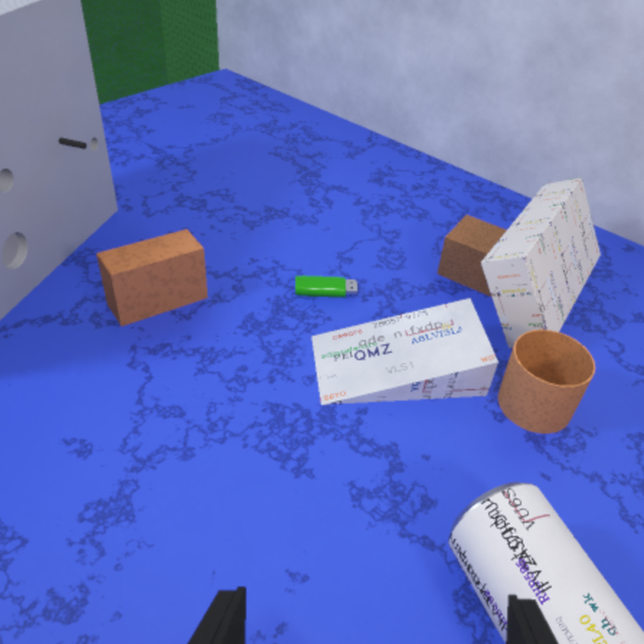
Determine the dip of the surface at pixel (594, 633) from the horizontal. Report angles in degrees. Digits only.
11

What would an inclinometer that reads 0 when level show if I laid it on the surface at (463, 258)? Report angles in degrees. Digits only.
90

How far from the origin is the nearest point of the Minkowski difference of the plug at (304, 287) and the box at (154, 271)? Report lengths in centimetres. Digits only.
6.3

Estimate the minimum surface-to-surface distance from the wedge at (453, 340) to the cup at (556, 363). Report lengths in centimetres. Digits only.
0.7

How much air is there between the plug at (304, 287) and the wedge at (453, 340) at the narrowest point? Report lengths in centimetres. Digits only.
3.9

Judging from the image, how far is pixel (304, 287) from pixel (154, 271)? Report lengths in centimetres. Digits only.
10.7

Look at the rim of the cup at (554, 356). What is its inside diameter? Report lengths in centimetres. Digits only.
4.8

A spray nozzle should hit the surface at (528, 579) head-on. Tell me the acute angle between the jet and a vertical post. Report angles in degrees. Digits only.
35

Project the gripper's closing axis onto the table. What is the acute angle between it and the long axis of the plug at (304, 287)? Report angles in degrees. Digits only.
6

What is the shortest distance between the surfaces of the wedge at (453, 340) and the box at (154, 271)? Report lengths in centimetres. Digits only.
8.4

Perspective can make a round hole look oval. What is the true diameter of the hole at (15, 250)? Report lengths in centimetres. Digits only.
2.5

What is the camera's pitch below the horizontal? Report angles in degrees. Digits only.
41

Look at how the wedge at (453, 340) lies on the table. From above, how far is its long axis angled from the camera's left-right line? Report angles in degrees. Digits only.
6

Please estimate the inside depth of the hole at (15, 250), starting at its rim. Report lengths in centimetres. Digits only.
0.7

